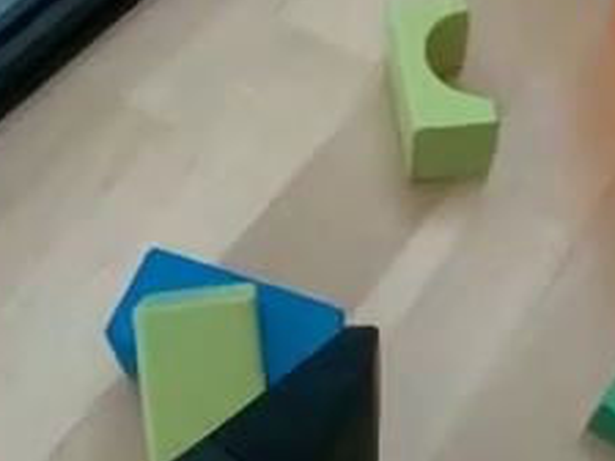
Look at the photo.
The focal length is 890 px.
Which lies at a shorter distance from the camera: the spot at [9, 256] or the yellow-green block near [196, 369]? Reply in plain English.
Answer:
For the spot at [9, 256] versus the yellow-green block near [196, 369], closer to the camera is the yellow-green block near [196, 369].
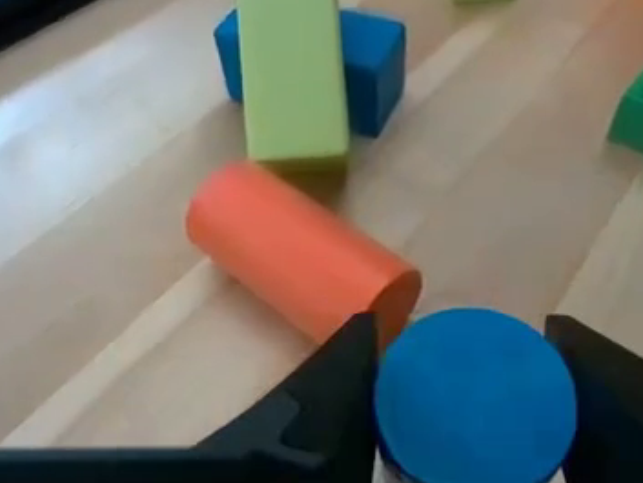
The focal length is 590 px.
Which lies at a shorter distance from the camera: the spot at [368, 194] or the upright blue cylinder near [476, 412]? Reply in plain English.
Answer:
For the spot at [368, 194] versus the upright blue cylinder near [476, 412], closer to the camera is the upright blue cylinder near [476, 412].
